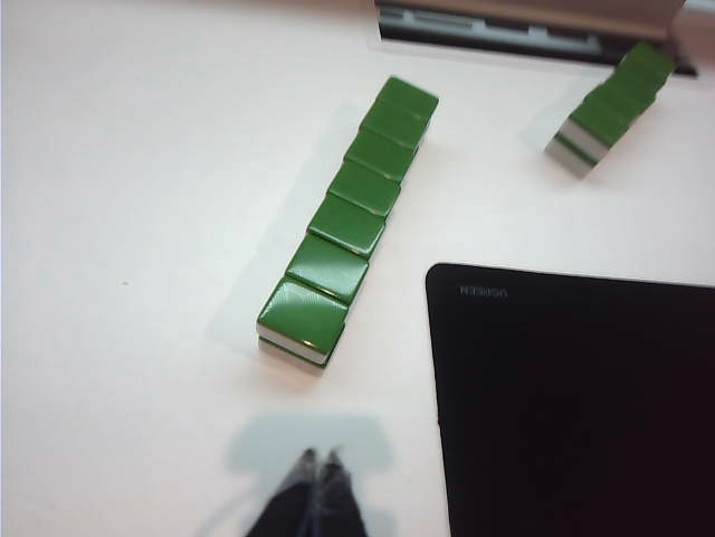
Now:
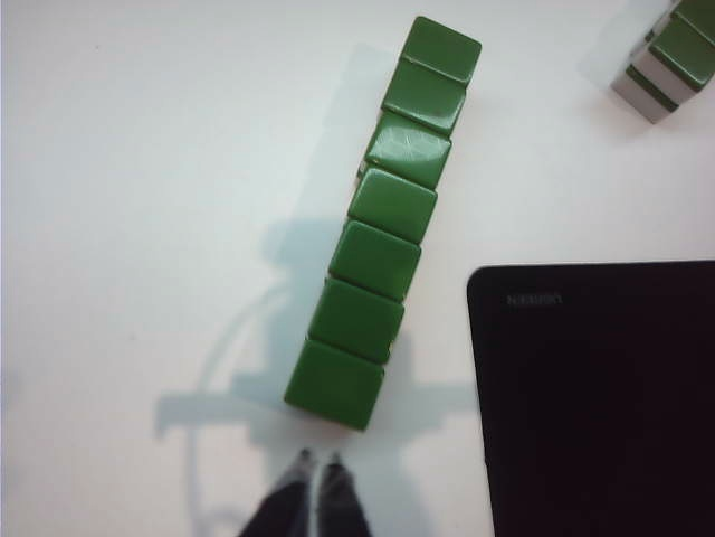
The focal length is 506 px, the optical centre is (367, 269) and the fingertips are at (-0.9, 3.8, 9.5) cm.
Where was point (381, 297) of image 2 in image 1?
[349, 252]
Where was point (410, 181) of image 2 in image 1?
[379, 175]
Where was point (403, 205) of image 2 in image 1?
[372, 189]
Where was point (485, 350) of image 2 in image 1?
[440, 328]
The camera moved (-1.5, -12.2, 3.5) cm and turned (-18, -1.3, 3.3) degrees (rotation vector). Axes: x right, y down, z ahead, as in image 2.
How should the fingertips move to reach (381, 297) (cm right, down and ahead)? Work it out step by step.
Match in image 1: (349, 252)
Lens distortion: small
With the camera's turn undone = (349, 252) rotated by (18, 1.3, -3.3) degrees = (354, 87)
Disparity in y = 87 − 297 = -210 px
Pixels from centre = 87 − 269 = -182 px
Depth = (focal length × move down − pixels from centre × move ahead) / disparity = (506 × (-12.2) − (-182) × 3.5) / (-210) = (-6173.2 − (-637)) / (-210) = -5536.2 / (-210) = 26.4 cm
Right of the camera = (x − centre x) × depth / focal length = (381 − 367) × 26.4 / 506 = 0.7 cm
Down from the camera = (y − centre y) × depth / focal length = (297 − 269) × 26.4 / 506 = 1.5 cm
Offset = (right, down, depth) − fingertips = (0.7, 1.5, 26.4) − (-0.9, 3.8, 9.5) = (1.6, -2.3, 16.9) cm
Would the fingertips close on that exact spot? no
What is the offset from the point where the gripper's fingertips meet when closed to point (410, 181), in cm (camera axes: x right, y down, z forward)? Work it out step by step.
Match in image 1: (379, 175)
Lens distortion: small
With the camera's turn undone = (379, 175) rotated by (18, 1.3, -3.3) degrees = (382, -7)
Disparity in y = -7 − 181 = -188 px
Pixels from centre = -7 − 269 = -276 px
Depth = (focal length × move down − pixels from centre × move ahead) / disparity = (506 × (-12.2) − (-276) × 3.5) / (-188) = (-6173.2 − (-966)) / (-188) = -5207.2 / (-188) = 27.7 cm
Right of the camera = (x − centre x) × depth / focal length = (410 − 367) × 27.7 / 506 = 2.4 cm
Down from the camera = (y − centre y) × depth / focal length = (181 − 269) × 27.7 / 506 = -4.8 cm
Offset = (right, down, depth) − fingertips = (2.4, -4.8, 27.7) − (-0.9, 3.8, 9.5) = (3.3, -8.6, 18.2) cm
Would the fingertips close on that exact spot? no
